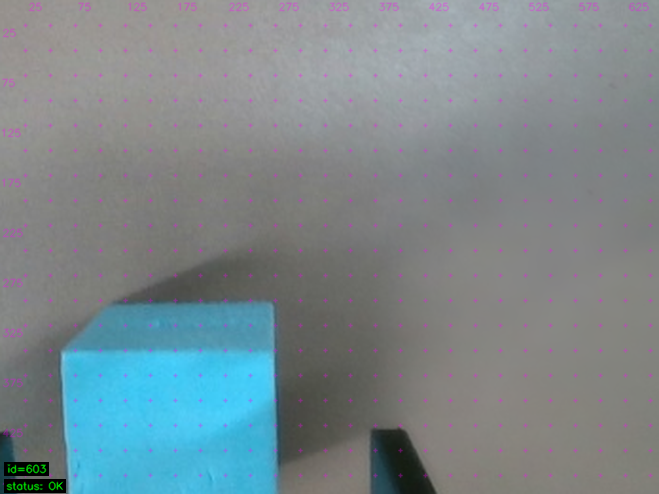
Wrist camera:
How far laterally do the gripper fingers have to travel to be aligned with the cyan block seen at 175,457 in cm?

Left by 0.7cm.

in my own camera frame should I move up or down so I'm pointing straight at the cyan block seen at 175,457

Down.

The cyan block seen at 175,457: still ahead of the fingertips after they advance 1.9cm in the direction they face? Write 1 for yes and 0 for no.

1

